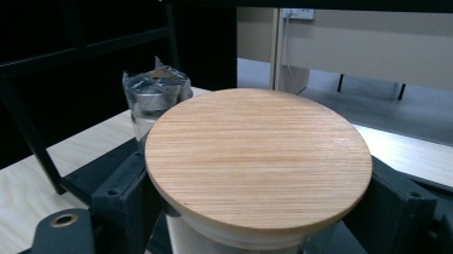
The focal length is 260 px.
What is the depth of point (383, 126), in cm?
162.0
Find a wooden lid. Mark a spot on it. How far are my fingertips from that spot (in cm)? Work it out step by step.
Where the fingertips would meet: pixel (244, 160), depth ≈ 11.2 cm
Wooden lid: pixel (258, 160), depth ≈ 6.3 cm
Forward = object depth - fingertip depth = 6.3 - 11.2 = -4.9 cm
Right of the fingertips ≈ -0.1 cm
Down from the fingertips ≈ -0.3 cm
Total distance = sqrt(forward^2 + right^2 + down^2) = sqrt((-4.9)^2 + (-0.1)^2 + (-0.3)^2) = 4.9 cm
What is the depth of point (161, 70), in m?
0.232
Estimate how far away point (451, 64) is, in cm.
116.7
